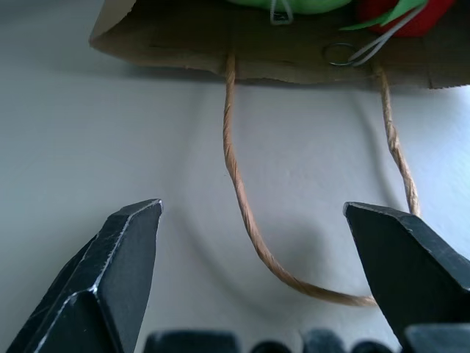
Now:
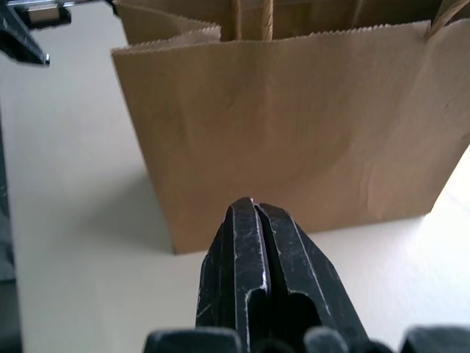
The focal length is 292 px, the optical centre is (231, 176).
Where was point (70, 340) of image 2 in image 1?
out of view
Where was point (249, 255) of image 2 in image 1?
on the gripper
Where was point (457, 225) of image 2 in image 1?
out of view
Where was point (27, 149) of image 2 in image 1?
out of view
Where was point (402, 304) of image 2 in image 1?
out of view
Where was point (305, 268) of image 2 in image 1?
on the gripper
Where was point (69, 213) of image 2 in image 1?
out of view
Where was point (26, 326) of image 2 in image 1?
out of view
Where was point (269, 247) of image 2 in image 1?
on the gripper
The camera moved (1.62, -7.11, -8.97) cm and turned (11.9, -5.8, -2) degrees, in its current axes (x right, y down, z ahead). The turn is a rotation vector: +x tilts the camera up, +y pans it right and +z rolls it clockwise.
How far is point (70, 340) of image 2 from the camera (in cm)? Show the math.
Match in image 1: out of view, so can't triangulate
Depth ≈ 17.2 cm
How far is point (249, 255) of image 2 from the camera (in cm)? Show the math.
Match in image 1: it moves with the camera, so can't triangulate
Depth ≈ 6.4 cm
